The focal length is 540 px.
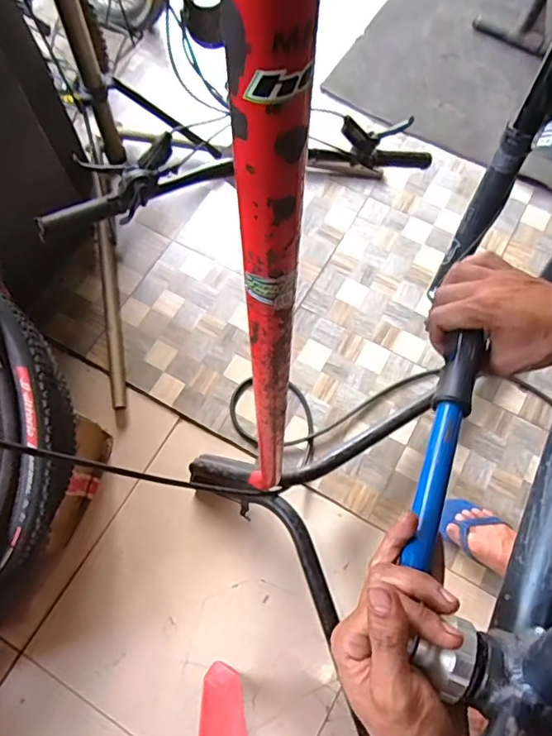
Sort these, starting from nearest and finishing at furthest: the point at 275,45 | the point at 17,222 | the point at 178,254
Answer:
1. the point at 275,45
2. the point at 17,222
3. the point at 178,254

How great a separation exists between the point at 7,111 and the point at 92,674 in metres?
1.158

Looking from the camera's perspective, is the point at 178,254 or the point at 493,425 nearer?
the point at 493,425

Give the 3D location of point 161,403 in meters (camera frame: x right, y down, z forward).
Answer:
(-0.275, 0.084, 1.291)

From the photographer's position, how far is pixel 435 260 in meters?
1.413

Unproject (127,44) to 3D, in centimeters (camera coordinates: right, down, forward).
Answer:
(-49.1, -107.1, 177.9)

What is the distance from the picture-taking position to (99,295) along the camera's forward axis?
4.522 feet

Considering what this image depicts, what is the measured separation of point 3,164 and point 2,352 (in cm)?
58.8

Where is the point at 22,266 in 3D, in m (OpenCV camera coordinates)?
(-0.621, -0.248, 1.318)

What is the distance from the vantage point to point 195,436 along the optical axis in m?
1.263

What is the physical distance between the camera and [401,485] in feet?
3.973

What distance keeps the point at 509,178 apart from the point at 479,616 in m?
0.862

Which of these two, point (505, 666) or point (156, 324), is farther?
point (156, 324)

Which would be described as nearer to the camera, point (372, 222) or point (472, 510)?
point (472, 510)

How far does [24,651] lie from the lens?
109.8 centimetres

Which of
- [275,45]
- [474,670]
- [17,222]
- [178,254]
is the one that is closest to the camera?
[275,45]

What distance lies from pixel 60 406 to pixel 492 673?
730 mm

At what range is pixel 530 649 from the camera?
0.322 meters

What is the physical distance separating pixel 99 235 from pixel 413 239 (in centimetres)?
83.5

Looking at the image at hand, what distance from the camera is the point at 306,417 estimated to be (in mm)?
1264

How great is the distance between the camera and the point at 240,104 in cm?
23.2

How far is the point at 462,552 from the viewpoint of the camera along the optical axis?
1.131m

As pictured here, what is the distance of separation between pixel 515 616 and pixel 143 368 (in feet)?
3.601
